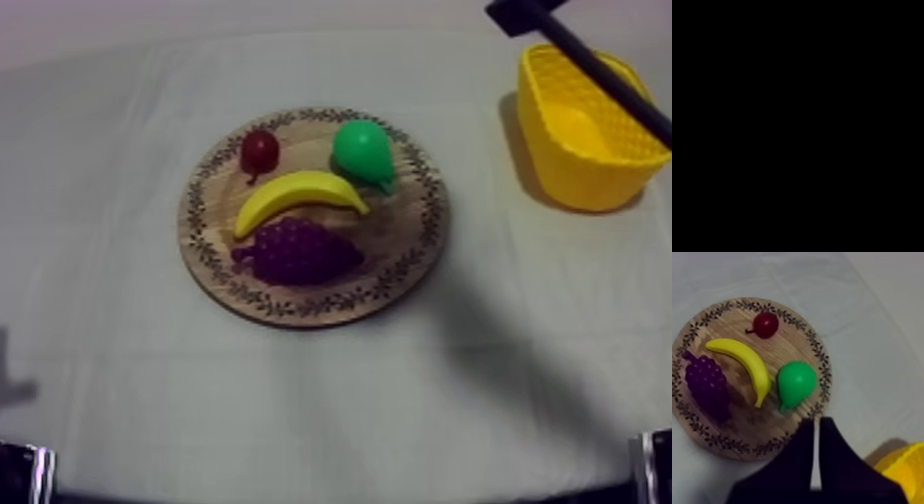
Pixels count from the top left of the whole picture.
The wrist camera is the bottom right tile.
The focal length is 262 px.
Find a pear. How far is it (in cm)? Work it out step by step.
Pixel: (795, 383)
Endpoints: (793, 360), (799, 403)
Span in the image = √((799 - 793)² + (403 - 360)²) = 43 px
Real span ≈ 7.3 cm
Distance = focal length × real span / span in the image = 262 × 7.3 / 43 = 44.5 cm
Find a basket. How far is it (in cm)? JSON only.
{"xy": [923, 474], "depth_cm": 49.0}
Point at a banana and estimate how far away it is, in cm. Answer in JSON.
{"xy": [756, 368], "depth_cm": 42.8}
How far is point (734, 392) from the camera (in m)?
0.433
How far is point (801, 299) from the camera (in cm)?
53.2
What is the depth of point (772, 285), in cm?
51.7
